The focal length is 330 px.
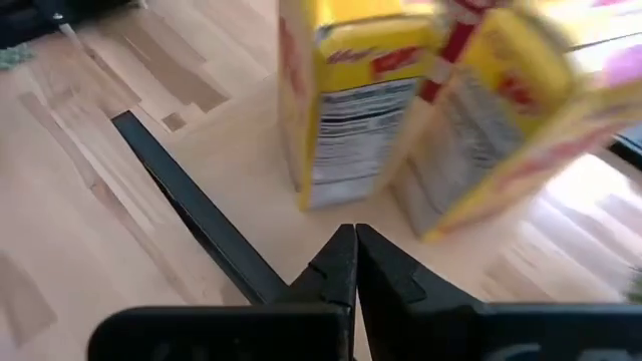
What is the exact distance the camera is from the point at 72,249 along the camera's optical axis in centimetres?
30.7

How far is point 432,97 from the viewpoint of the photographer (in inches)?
9.20

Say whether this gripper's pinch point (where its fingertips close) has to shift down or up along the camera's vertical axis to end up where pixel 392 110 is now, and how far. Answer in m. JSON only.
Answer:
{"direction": "up", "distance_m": 0.046}

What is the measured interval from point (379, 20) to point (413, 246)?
0.434 feet

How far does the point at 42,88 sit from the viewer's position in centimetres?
38.7

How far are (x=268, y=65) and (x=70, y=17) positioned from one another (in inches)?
10.48

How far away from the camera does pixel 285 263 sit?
0.176 meters

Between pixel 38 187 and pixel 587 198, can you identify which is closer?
pixel 38 187

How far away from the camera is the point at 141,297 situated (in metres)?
0.294

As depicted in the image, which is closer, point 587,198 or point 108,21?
point 587,198

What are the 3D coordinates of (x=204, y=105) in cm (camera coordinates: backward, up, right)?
(-40.0, 9.3, -15.2)

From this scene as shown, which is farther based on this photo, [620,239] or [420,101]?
[620,239]

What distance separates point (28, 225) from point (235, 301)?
8.53 inches

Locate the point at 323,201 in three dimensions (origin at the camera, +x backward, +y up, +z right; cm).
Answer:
(-18.4, -1.1, -0.2)

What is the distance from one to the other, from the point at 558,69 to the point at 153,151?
16.8cm

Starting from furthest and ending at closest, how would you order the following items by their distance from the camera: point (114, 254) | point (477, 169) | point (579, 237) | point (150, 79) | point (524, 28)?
point (150, 79) → point (579, 237) → point (114, 254) → point (477, 169) → point (524, 28)

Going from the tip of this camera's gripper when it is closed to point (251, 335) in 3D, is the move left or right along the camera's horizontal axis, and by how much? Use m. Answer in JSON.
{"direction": "left", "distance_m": 0.019}

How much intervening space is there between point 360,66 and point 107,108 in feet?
1.303

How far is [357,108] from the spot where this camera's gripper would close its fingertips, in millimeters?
45

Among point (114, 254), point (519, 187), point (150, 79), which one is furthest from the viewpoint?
point (150, 79)

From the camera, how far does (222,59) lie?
1.444 feet

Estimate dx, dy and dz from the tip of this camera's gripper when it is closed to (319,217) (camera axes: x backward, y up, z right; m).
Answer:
(-0.082, -0.002, -0.015)

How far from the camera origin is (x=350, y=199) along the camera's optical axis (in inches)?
7.57

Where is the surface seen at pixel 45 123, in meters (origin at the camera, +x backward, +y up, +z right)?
(-0.366, 0.066, -0.320)

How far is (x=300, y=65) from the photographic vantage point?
4.48 inches

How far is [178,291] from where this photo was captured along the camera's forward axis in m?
0.299

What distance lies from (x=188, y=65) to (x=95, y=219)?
223 millimetres
